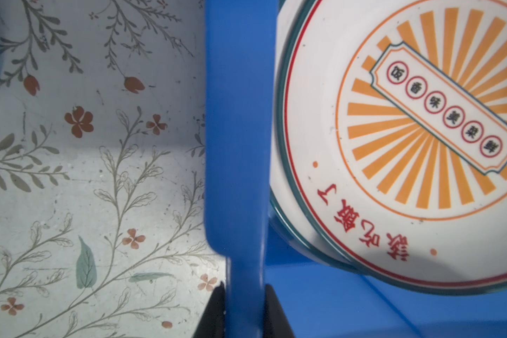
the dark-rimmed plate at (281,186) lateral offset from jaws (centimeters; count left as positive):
-2.4
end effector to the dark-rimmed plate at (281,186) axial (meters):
0.056
